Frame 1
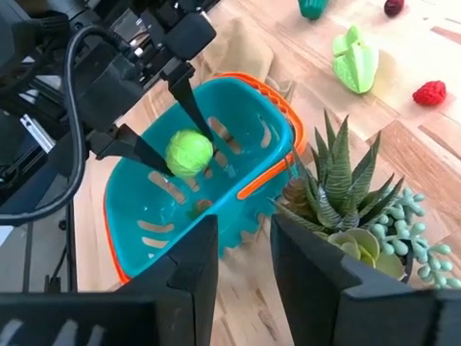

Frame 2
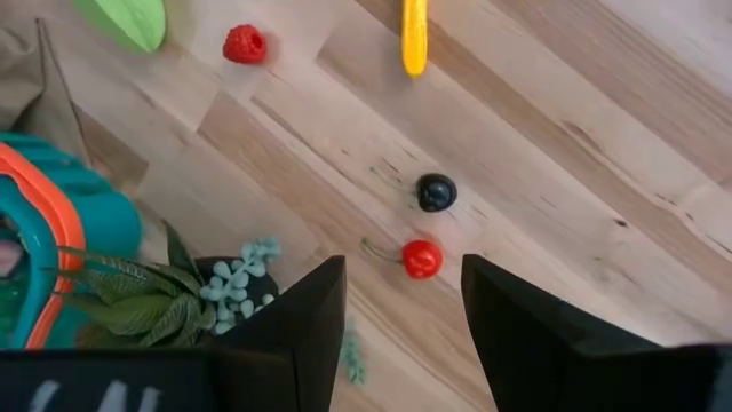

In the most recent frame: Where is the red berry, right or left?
left

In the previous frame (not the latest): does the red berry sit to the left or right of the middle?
right

